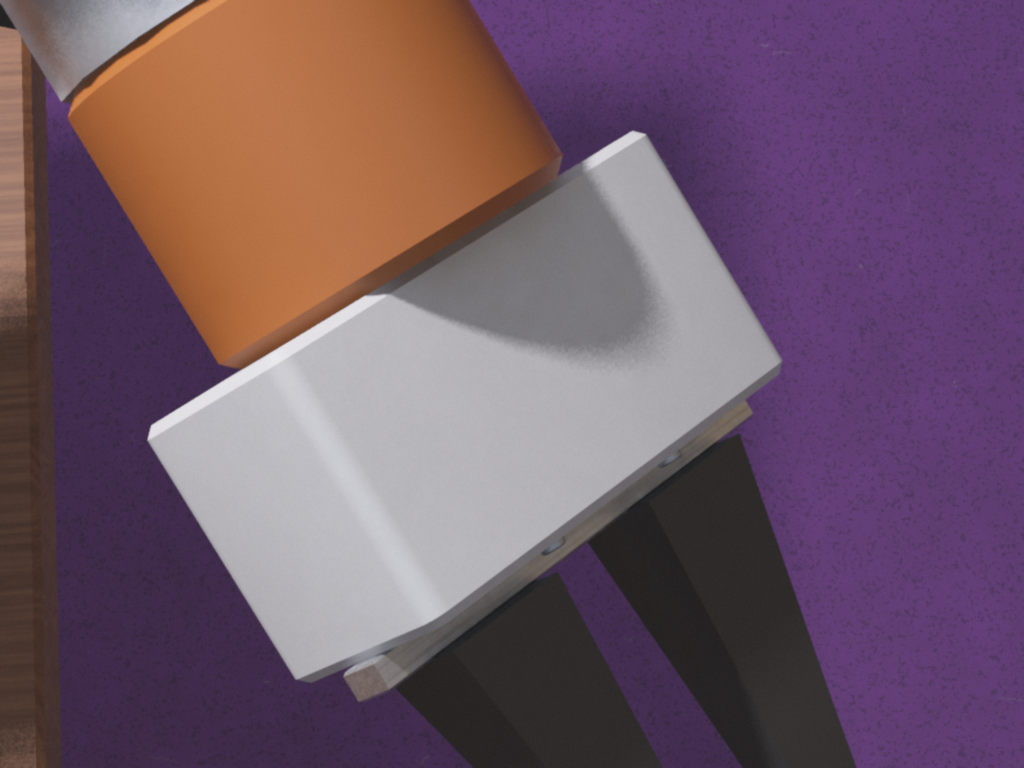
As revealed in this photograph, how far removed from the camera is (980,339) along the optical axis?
135.0 centimetres

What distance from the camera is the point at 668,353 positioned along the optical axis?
0.520 meters

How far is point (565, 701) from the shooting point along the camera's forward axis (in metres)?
0.500

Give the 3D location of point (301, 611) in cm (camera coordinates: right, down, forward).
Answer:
(-3.6, 3.9, 49.3)

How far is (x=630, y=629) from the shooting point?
1302 mm

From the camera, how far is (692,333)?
0.525 meters

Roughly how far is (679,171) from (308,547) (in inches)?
35.73

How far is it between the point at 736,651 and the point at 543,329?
0.073 m

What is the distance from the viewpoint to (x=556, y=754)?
0.496 metres

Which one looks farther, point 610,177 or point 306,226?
point 610,177

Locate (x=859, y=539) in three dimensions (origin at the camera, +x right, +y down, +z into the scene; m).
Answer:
(0.159, 0.071, 1.317)

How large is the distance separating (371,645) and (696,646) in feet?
0.245

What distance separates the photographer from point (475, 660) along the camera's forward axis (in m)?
0.490

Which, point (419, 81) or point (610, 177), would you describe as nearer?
point (419, 81)

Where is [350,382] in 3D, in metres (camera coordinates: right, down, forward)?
(-0.027, 0.000, 0.476)

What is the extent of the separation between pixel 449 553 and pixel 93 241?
2.978ft

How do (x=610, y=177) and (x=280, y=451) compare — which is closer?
(x=280, y=451)

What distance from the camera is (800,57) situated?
4.578 feet

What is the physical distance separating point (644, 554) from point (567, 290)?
54 millimetres

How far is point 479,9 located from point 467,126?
0.922 metres

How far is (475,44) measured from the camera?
501 mm
